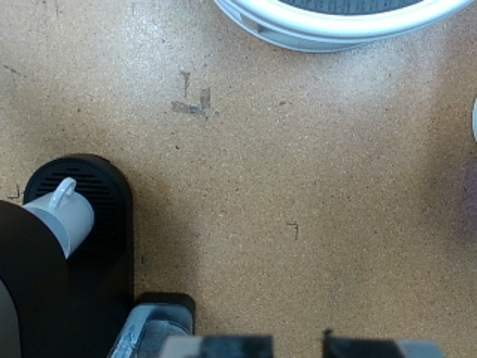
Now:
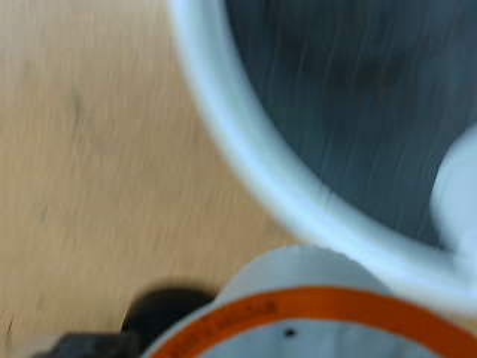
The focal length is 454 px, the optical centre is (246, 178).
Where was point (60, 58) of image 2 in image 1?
out of view
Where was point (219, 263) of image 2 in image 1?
[131, 132]
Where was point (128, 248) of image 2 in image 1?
[58, 105]
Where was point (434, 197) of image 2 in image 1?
out of view
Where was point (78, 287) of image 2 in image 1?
[4, 140]
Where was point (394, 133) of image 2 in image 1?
out of view
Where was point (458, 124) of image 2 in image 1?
out of view
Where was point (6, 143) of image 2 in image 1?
out of view
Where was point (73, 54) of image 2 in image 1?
out of view
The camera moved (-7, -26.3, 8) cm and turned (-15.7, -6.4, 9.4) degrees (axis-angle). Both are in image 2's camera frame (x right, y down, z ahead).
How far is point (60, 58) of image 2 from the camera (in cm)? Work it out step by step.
In image 1: out of view, so can't triangulate
Estimated depth ~ 34.6 cm
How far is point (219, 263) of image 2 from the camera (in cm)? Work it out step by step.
In image 1: (131, 132)
Lens distortion: small
With the camera's turn undone = (131, 132) rotated by (15.7, 6.4, -9.4) degrees = (162, 19)
Disparity in y = 19 - 263 = -244 px
Pixels from centre = 19 - 178 = -159 px
Depth = (focal length * move down - pixels from centre * move ahead) / disparity = (454 * (-26.3) - (-159) * 8) / (-244) = (-11940.2 - (-1272)) / (-244) = -10668.2 / (-244) = 43.7 cm
